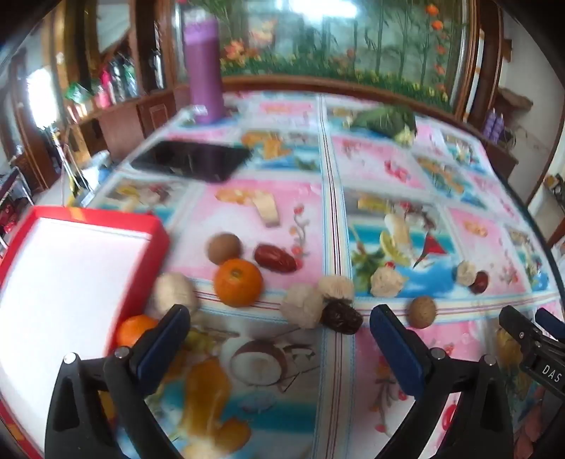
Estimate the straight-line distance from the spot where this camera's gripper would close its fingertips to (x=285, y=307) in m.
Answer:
0.009

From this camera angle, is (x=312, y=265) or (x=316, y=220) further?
(x=316, y=220)

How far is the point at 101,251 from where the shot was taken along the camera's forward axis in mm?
150

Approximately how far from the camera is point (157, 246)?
143 millimetres

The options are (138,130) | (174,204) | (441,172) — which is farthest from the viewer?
(138,130)

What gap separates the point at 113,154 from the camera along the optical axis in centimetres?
117.8

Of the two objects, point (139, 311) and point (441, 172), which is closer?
point (139, 311)

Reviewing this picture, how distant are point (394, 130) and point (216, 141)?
0.308 m

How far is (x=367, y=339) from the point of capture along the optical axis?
123 millimetres

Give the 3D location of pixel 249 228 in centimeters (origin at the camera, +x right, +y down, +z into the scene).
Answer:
(-2.5, -1.2, 18.2)

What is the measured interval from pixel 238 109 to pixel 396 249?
0.428 m

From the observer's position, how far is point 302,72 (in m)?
0.927

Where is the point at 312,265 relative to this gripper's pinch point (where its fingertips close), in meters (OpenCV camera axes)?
(0.025, -0.018, 0.030)

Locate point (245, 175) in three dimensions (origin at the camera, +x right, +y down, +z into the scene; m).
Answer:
(-0.038, -0.076, 0.234)

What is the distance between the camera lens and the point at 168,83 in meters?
0.944

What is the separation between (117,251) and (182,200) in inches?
3.41

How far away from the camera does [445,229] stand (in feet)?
0.621

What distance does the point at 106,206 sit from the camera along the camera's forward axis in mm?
201

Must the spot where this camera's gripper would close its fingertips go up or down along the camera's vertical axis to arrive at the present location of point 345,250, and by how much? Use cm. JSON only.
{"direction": "up", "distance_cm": 2.9}

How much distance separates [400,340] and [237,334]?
94 mm

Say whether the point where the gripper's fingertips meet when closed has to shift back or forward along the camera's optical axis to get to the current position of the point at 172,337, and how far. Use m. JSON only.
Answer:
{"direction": "back", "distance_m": 0.045}

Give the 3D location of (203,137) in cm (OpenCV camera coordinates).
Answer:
(-12.7, -17.7, 31.5)

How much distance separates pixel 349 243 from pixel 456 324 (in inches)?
4.70

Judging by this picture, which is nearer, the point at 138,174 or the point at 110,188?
the point at 110,188

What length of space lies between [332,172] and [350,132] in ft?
0.552

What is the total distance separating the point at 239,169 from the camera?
243mm

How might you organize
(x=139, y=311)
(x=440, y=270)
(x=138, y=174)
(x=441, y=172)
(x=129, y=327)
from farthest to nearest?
(x=441, y=172) > (x=138, y=174) > (x=440, y=270) > (x=139, y=311) > (x=129, y=327)
